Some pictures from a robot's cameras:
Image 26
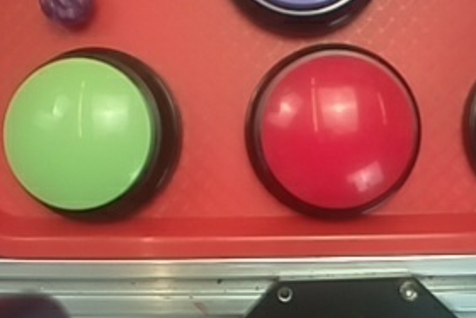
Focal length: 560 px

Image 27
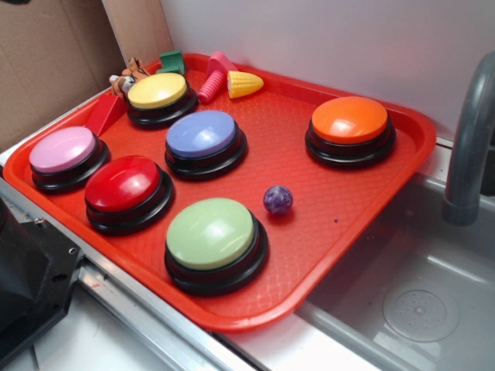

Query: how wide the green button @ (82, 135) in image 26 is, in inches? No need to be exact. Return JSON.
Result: {"answer_in": 3}
